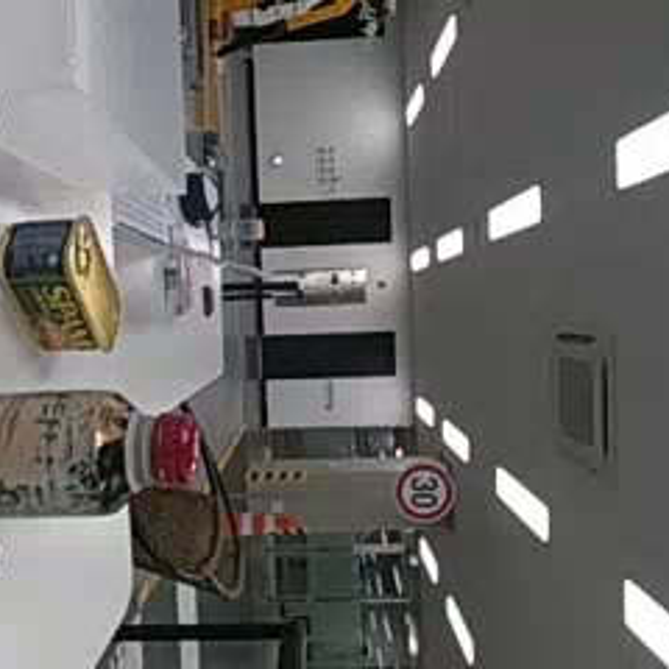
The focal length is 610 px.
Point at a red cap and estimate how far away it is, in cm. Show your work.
Position in the image: (177, 427)
Opposite edges: (177, 413), (177, 486)
Span in pixels = 486 - 413 = 73 px
Real span ~ 3.6 cm
Distance from the camera = focal length * real span / span in pixels = 610 * 3.6 / 73 = 30.1 cm
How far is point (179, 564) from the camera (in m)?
1.373
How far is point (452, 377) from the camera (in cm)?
715.2
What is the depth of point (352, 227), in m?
9.484
